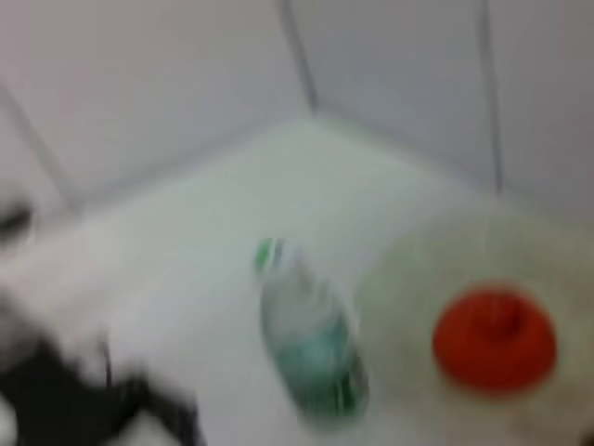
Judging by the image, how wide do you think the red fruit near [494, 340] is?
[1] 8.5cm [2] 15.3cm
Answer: 1
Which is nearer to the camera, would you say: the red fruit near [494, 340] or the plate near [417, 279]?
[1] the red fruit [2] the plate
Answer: 1
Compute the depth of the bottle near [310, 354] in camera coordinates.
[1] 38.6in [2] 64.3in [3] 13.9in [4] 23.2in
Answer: 3
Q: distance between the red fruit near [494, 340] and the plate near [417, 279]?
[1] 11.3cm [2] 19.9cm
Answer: 1
